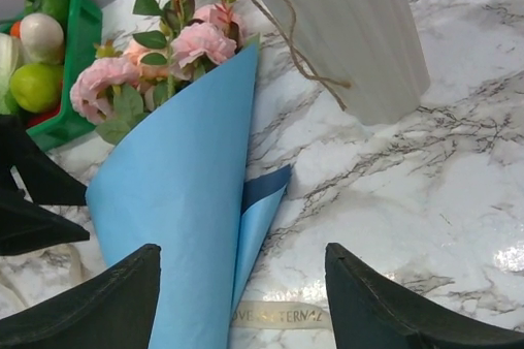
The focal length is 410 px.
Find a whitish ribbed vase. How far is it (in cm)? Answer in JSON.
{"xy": [356, 32], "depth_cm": 25.0}
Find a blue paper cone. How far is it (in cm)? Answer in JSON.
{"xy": [166, 191], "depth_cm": 36.4}
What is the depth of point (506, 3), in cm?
34.0
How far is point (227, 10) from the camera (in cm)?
45.4
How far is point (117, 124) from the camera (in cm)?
48.0
